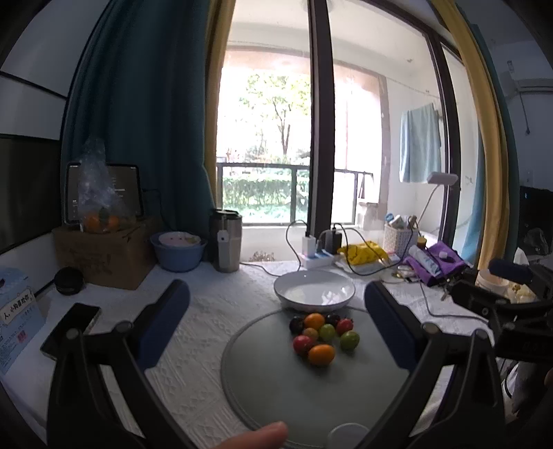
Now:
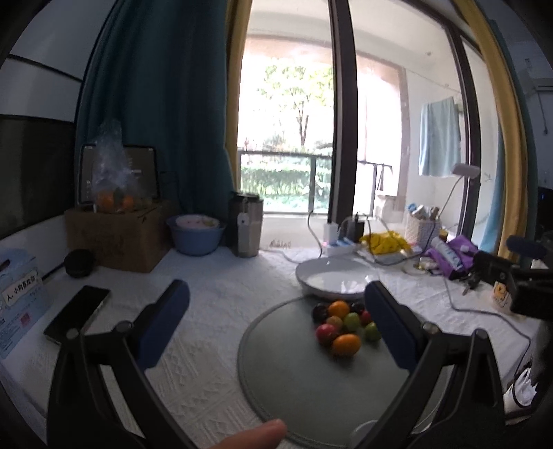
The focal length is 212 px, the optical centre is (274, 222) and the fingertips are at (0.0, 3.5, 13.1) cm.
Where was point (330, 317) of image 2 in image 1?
[306, 329]
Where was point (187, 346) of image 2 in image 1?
[174, 359]
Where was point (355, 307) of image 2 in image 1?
[330, 319]
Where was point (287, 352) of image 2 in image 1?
[266, 363]
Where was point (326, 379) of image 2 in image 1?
[304, 386]
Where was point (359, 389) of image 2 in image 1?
[335, 394]
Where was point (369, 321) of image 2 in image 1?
[345, 330]
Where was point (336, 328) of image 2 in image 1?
[312, 339]
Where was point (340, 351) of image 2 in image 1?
[316, 360]
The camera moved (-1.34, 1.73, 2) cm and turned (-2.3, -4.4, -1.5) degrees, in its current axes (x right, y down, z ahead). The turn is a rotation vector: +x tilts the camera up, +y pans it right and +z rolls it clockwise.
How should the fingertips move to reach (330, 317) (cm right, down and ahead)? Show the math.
Match in image 1: (306, 329)
Lens distortion: too large to triangulate
Estimated depth ≈ 28.8 cm
Right of the camera ≈ 8.3 cm
Down from the camera ≈ 14.2 cm
From the fingertips = (right, down, depth) − fingertips = (8.3, 14.2, 28.8) − (0.0, 3.5, 13.1) = (8.3, 10.7, 15.7) cm
Between the fingers? no
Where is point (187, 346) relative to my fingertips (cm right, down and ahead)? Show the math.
Match in image 1: (174, 359)
Lens distortion: too large to triangulate
Estimated depth ≈ 23.2 cm
Right of the camera ≈ -11.7 cm
Down from the camera ≈ 16.6 cm
From the fingertips = (right, down, depth) − fingertips = (-11.7, 16.6, 23.2) − (0.0, 3.5, 13.1) = (-11.7, 13.1, 10.1) cm
Between the fingers? no
